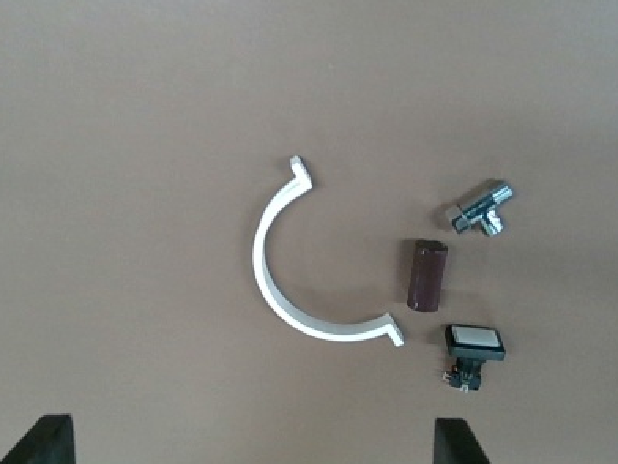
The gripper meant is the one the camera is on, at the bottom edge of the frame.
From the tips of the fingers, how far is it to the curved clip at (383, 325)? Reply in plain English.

Looks like 0.422 m.

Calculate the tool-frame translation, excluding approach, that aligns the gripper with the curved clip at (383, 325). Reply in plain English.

Go 0.096 m right and 0.071 m down.

